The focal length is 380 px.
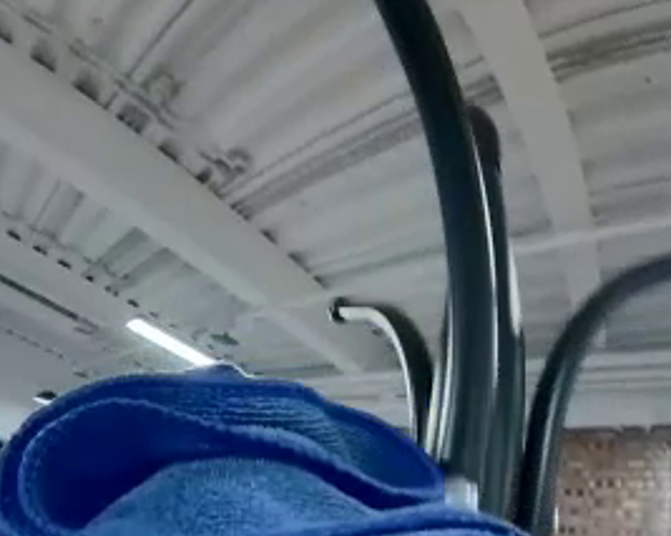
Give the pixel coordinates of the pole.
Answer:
(476,300)

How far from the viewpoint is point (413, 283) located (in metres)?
2.288

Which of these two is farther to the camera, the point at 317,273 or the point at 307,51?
the point at 317,273

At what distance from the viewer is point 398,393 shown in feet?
9.091

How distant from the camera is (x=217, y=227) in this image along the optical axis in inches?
73.79

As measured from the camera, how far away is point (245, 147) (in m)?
1.691

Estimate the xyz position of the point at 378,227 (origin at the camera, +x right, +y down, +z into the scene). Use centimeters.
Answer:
(21.5, -20.4, 198.6)

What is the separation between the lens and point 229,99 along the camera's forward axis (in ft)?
4.944

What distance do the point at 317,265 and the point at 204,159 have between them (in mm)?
902

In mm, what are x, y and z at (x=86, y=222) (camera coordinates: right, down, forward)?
(-1592, -378, 2212)

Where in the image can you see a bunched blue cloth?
(189, 496)

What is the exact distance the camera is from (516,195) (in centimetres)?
165.8

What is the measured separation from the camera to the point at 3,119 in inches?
46.51

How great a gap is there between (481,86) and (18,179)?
2477 millimetres

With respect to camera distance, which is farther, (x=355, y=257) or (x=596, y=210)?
(x=355, y=257)

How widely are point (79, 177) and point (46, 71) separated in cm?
50.4

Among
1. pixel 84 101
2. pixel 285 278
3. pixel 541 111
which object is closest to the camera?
pixel 541 111

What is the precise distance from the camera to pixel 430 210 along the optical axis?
72.17 inches

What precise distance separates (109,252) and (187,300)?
28.26 inches
